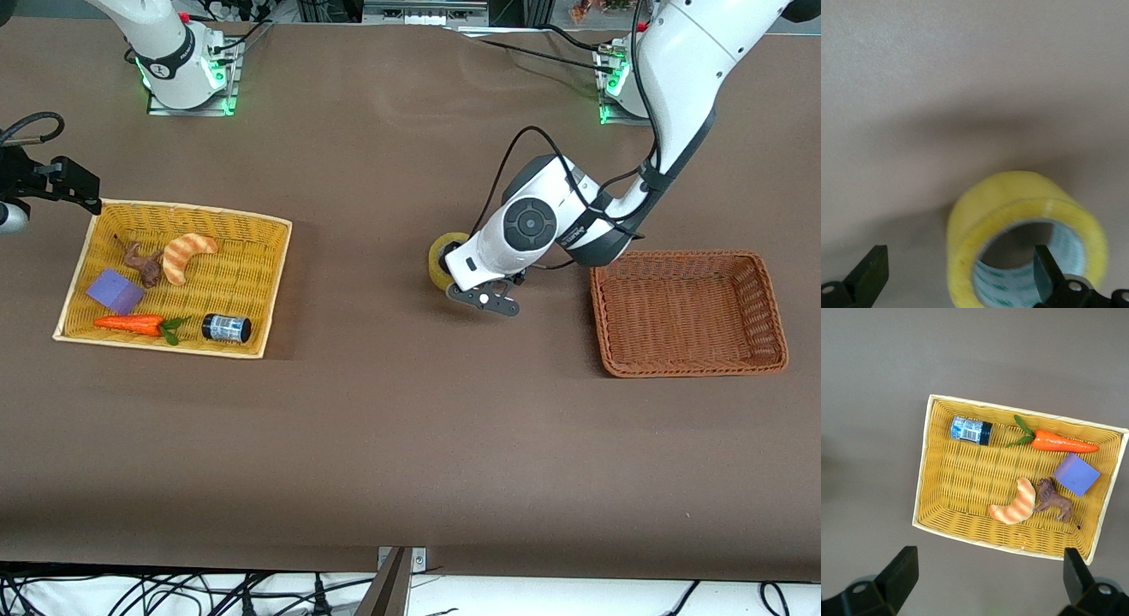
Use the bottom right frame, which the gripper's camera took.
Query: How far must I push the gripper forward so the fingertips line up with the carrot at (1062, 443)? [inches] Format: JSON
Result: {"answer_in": 11.6}
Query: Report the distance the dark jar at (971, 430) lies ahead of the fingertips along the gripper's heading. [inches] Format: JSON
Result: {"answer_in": 10.8}
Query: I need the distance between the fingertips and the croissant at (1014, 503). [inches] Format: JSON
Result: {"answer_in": 12.0}
